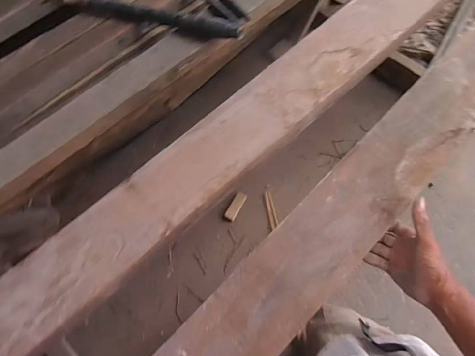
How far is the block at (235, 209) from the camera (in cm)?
133.6
